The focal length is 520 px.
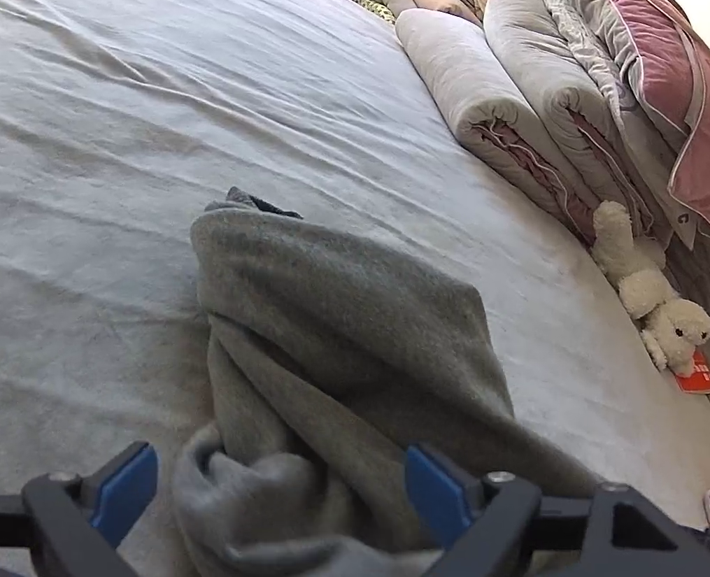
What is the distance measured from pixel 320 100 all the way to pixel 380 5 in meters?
1.635

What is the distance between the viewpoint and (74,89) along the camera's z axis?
332 mm

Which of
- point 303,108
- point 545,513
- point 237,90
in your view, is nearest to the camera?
point 545,513

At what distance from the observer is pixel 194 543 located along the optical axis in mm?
165

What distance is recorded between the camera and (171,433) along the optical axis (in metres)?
0.212

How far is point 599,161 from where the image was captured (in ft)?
2.831

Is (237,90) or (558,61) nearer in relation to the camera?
(237,90)

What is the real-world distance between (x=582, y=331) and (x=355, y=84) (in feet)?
1.550

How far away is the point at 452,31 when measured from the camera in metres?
1.037

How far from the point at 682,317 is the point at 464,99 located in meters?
0.524

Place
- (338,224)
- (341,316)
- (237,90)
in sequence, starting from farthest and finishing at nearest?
(237,90) > (338,224) > (341,316)

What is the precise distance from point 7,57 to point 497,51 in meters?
0.931

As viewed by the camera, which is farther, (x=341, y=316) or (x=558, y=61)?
(x=558, y=61)

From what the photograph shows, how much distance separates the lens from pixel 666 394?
71.8 cm

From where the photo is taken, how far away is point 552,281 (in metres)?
0.673

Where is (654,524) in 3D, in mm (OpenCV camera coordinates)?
(56, 40, 76)

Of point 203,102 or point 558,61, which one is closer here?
point 203,102

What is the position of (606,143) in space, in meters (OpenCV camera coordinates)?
(0.452, -0.260, 0.833)

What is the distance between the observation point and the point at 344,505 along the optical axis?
19.5 centimetres

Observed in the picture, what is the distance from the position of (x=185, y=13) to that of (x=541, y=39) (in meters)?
0.721

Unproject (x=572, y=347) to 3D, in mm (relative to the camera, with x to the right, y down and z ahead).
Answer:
(258, 64, 578)

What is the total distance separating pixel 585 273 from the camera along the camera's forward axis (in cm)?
80.1

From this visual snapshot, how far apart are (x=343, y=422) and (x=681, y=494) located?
58.9cm
